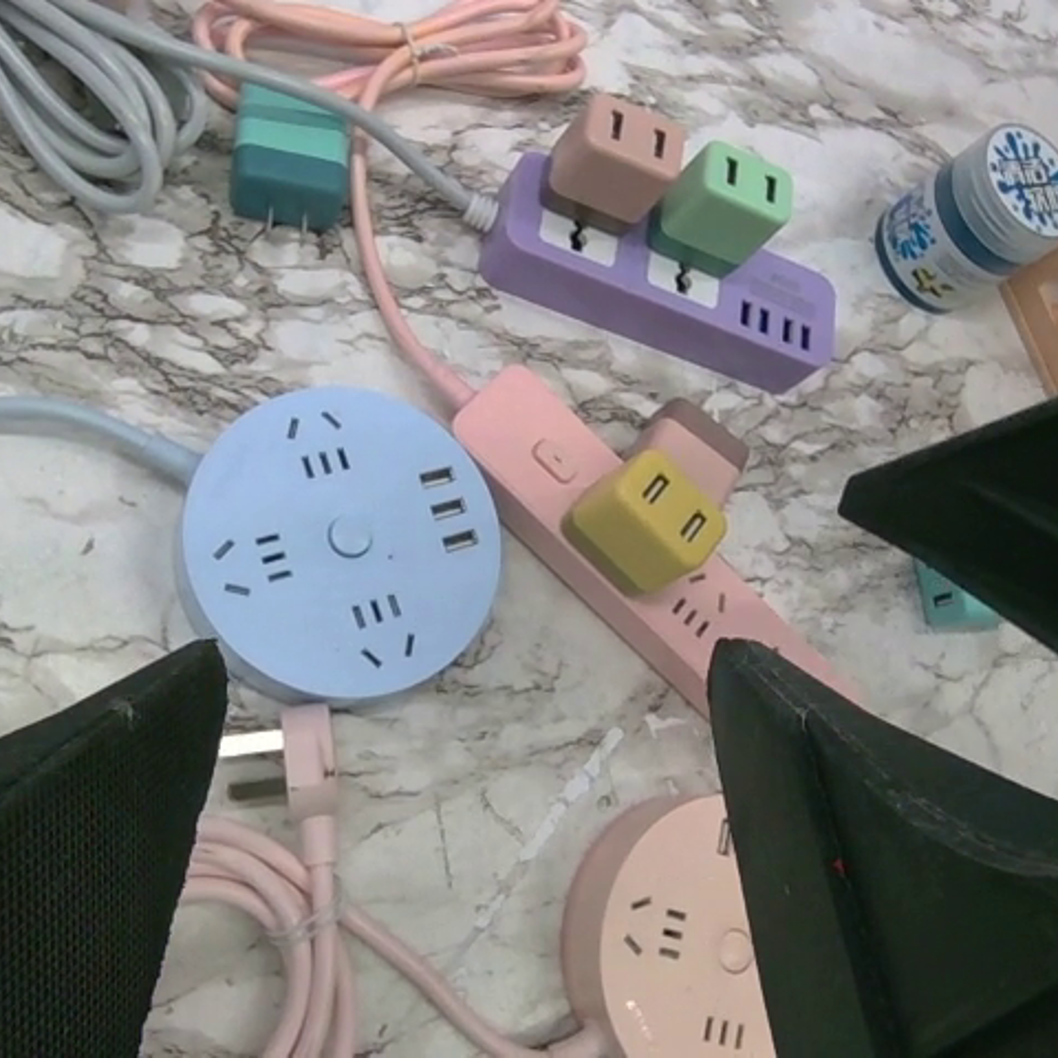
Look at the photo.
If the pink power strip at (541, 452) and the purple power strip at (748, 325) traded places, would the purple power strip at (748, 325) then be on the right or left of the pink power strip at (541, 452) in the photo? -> Left.
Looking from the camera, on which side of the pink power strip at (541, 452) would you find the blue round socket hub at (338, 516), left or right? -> Left.
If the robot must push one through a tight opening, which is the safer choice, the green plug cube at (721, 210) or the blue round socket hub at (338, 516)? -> The green plug cube.
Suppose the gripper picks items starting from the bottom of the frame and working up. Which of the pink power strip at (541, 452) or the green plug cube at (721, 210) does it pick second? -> The green plug cube.
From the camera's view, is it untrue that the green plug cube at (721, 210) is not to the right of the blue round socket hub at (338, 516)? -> Yes.
